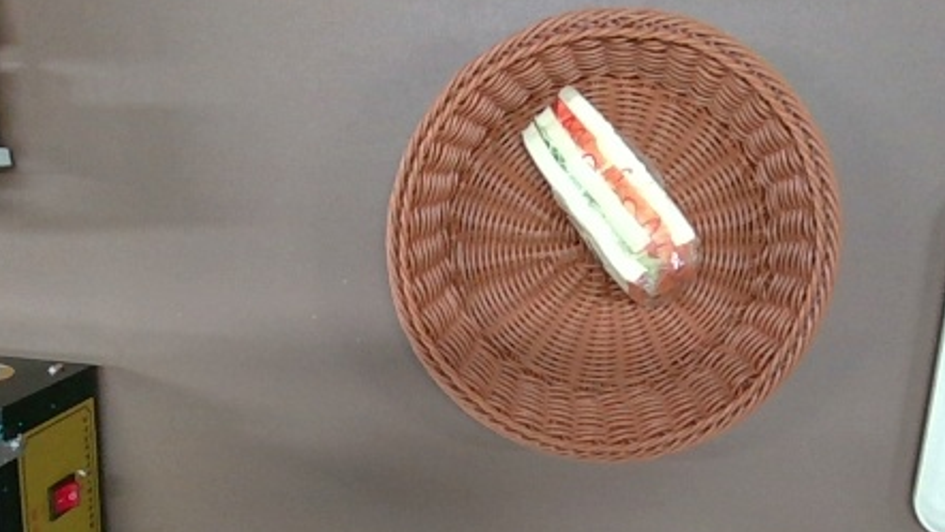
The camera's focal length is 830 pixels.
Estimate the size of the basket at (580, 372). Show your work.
Real size ≈ 29.0 cm
Opposite edges: (558, 454), (668, 15)
Apparent size = √((668 − 558)² + (454 − 15)²) = 453 px
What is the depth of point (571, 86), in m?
0.555
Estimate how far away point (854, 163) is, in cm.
56.6
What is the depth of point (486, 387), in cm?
58.2
